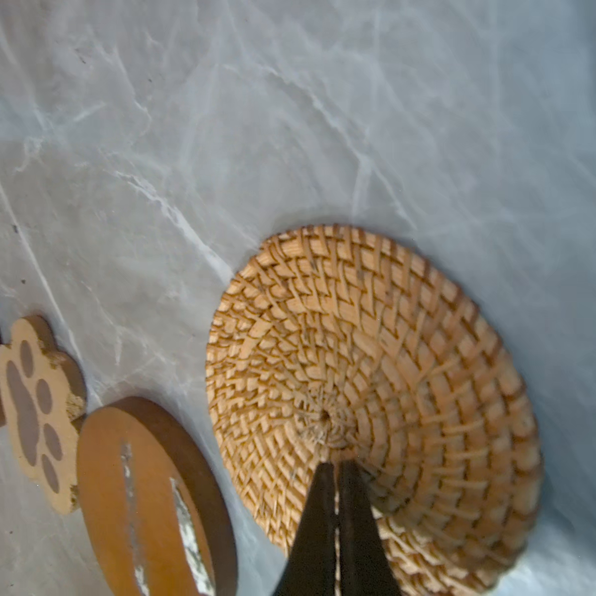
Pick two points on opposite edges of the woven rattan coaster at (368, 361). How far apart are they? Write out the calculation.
Physical size ≈ 10.6 cm
Opposite edges: (207, 349), (541, 465)
Apparent size = sqrt((541 - 207)^2 + (465 - 349)^2) = 354 px
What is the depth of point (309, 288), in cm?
9.7
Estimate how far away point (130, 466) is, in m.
0.15
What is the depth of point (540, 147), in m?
0.07
